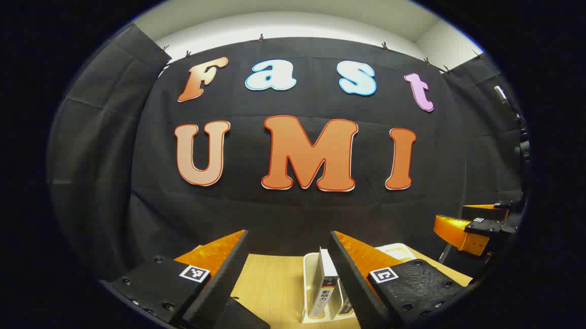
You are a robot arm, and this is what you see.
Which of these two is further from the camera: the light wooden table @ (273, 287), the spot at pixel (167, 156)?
The farther one is the spot at pixel (167, 156).

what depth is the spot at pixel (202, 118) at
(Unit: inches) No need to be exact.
Close to 24 inches.

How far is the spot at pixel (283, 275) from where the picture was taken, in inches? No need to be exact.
It's 19 inches away.

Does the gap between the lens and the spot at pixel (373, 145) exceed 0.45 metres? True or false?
True

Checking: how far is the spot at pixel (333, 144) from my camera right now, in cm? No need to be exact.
Roughly 58 centimetres.

